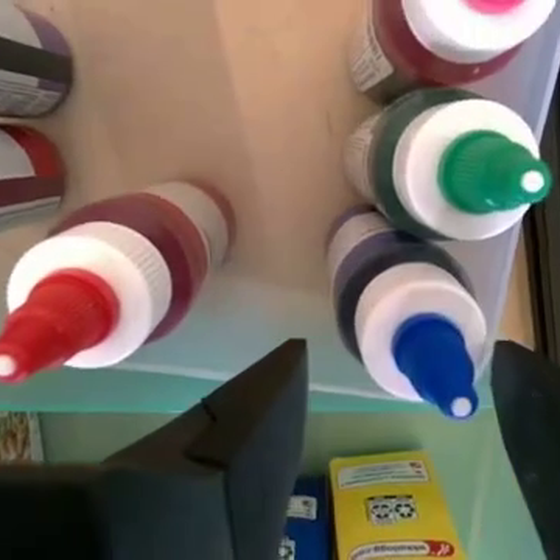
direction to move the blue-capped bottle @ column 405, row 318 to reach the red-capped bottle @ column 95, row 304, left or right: left
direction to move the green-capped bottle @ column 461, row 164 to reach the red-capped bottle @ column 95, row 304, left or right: left
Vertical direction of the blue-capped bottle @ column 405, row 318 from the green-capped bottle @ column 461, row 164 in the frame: down
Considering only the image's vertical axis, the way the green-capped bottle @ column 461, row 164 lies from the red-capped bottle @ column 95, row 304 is up.
